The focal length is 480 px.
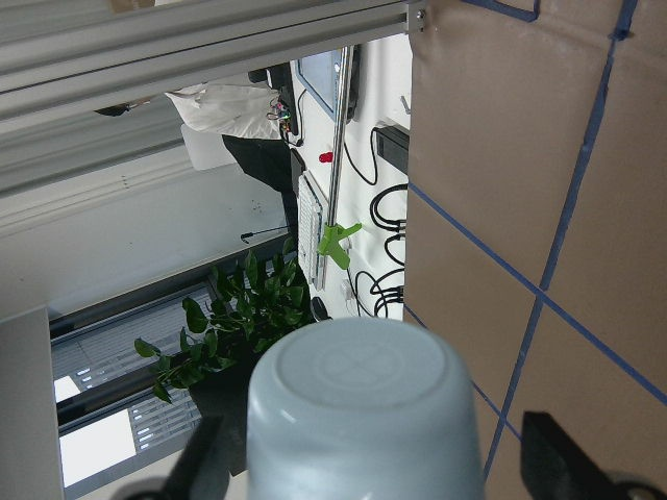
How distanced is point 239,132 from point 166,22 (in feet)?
4.017

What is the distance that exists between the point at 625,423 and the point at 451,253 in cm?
26.0

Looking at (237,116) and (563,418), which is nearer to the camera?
(563,418)

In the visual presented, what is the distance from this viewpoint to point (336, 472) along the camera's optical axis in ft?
0.348

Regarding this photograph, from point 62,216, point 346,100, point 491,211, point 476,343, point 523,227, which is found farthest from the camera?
point 62,216

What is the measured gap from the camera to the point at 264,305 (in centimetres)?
302.6

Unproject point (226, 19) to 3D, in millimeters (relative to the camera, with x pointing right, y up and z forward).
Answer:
(-90, 190, 399)

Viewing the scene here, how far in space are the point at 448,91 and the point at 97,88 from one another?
331 mm

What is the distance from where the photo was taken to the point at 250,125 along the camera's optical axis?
1558 mm

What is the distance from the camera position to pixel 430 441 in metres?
0.108

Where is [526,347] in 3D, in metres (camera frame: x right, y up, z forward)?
(0.215, -0.110, 0.545)

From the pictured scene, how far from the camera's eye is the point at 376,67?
2.477 feet

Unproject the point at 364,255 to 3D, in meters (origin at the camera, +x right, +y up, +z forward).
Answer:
(0.065, -0.013, 1.102)

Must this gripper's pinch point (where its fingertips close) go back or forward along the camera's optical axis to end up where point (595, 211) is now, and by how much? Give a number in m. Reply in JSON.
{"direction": "forward", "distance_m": 0.232}

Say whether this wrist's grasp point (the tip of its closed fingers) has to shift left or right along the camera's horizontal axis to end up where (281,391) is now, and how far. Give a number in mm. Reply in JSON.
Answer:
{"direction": "left", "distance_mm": 25}

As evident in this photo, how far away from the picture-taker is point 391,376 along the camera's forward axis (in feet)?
0.379

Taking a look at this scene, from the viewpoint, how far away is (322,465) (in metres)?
0.107

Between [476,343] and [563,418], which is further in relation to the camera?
[476,343]

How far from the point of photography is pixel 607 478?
0.111 m

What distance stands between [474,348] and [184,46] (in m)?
0.499

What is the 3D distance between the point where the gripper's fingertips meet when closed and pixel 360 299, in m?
1.068

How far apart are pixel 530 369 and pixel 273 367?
0.501 metres

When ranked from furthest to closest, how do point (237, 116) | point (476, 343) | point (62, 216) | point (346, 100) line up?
1. point (62, 216)
2. point (237, 116)
3. point (346, 100)
4. point (476, 343)

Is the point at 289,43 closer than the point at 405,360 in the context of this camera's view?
No

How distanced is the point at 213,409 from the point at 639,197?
0.874 metres

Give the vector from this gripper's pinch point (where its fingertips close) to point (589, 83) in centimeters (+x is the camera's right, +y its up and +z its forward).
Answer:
(17.5, 18.0, 19.6)

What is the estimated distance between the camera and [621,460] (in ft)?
1.533
